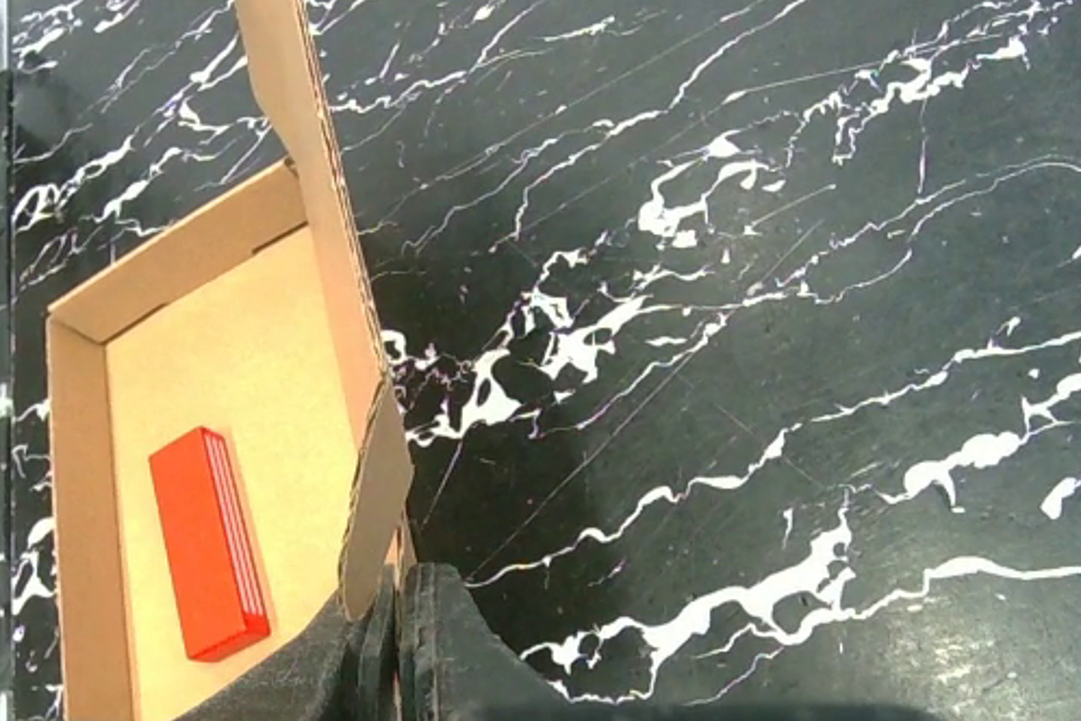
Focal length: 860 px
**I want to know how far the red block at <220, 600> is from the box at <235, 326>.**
~0.118 m

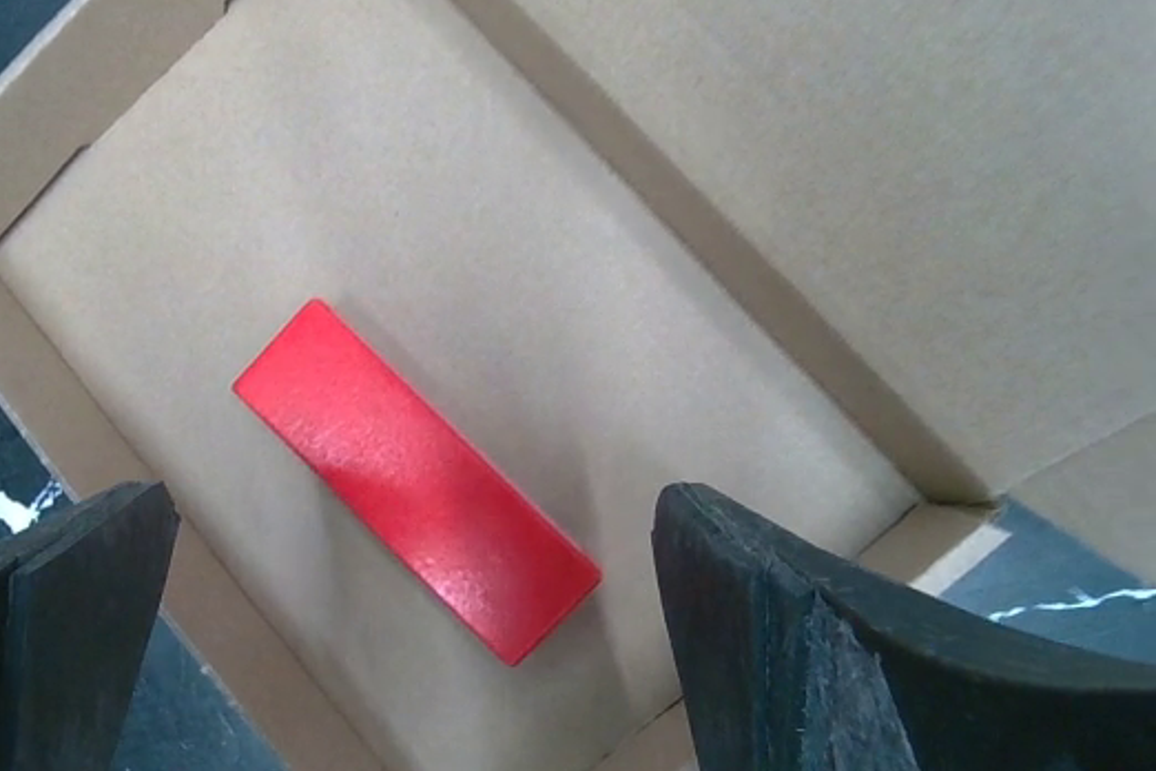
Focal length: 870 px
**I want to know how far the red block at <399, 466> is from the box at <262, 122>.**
~0.092 m

